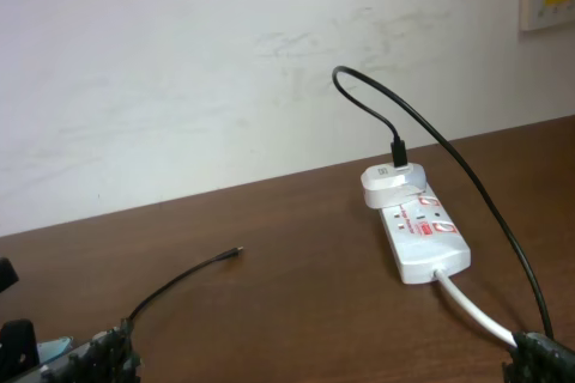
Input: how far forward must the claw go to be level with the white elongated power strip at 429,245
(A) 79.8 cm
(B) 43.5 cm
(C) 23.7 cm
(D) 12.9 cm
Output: C
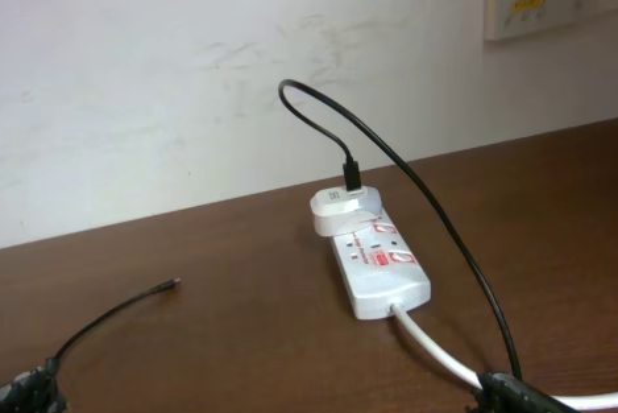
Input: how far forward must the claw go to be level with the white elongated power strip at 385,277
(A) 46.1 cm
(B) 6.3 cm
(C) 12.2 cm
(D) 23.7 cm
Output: D
